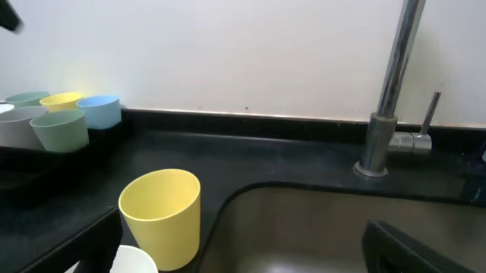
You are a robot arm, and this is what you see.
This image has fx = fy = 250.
Input: Trimming one side off the image so that the yellow cup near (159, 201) is cut out, which side goes, the right or left?
A) left
B) right
Output: A) left
Input: Which way should the gripper drift, right or left, to bump into the faucet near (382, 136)?
A) left
B) right
Output: B) right
Input: Making a two-panel strip of the yellow cup and the faucet arranged as they are in the photo, which panel goes on the left, the yellow cup or the faucet?
A) the faucet
B) the yellow cup
Output: B) the yellow cup
Input: Taking the top-left corner as the origin, which would have the minimum y pixel coordinate, the faucet or the yellow cup?
A) the faucet
B) the yellow cup
Output: A) the faucet
